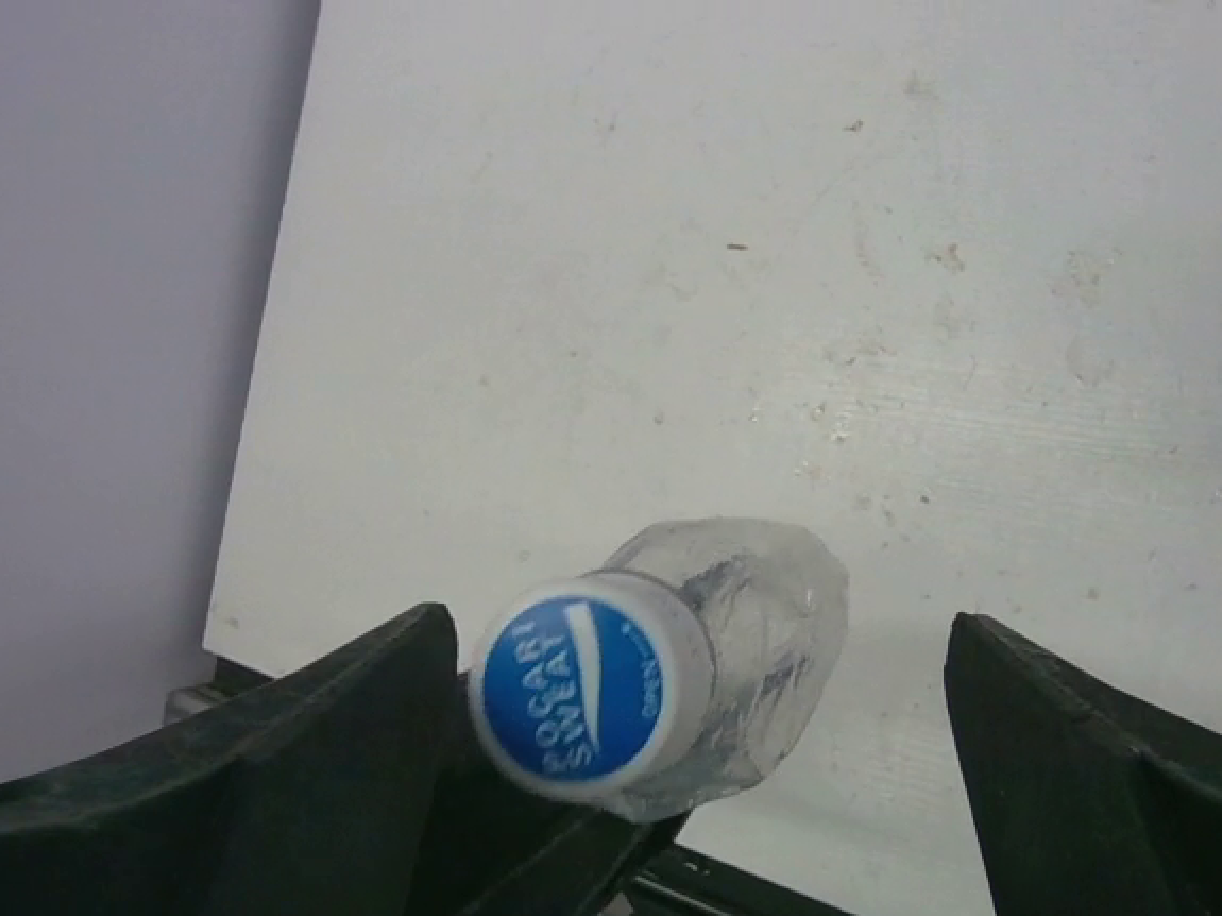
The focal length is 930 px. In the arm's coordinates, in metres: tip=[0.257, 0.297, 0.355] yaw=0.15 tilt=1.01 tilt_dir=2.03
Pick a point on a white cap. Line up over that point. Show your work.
White cap: pixel (593, 659)
Where the gripper would land: (697, 621)
Error right in the picture ≈ 0.001 m
Error up in the picture ≈ -0.004 m
Picture right, in the arm's axes = (cos(yaw), sin(yaw)) = (cos(0.15), sin(0.15)) = (0.989, 0.149)
Picture up, in the arm's axes = (-sin(yaw), cos(yaw)) = (-0.149, 0.989)
Move = error right × picture right + error up × picture up = 0.001 × (0.989, 0.149) + (-0.004) × (-0.149, 0.989) = (0.002, -0.004) m
New position = tip + move = (0.257, 0.297) + (0.002, -0.004) = (0.259, 0.293) m
Length of the move = √(0.002² + (-0.004)²) = 0.004 m
Lined up already (within 0.02 m)? 0.004 < 0.02, so yes
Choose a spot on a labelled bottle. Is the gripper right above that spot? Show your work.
Labelled bottle: pixel (651, 668)
Where the gripper would land: (697, 621)
Error right in the picture ≈ 0.008 m (measured in the arm's xy plane; from this camera angle, the point appears left of the landing spot)
Error up in the picture ≈ -0.004 m
Picture right, in the arm's axes = (cos(yaw), sin(yaw)) = (cos(0.15), sin(0.15)) = (0.989, 0.149)
Picture up, in the arm's axes = (-sin(yaw), cos(yaw)) = (-0.149, 0.989)
Move = error right × picture right + error up × picture up = 0.008 × (0.989, 0.149) + (-0.004) × (-0.149, 0.989) = (0.009, -0.003) m
New position = tip + move = (0.257, 0.297) + (0.009, -0.003) = (0.266, 0.294) m
Length of the move = √(0.009² + (-0.003)²) = 0.009 m
Lined up (within 0.02 m)? 0.009 < 0.02, so yes
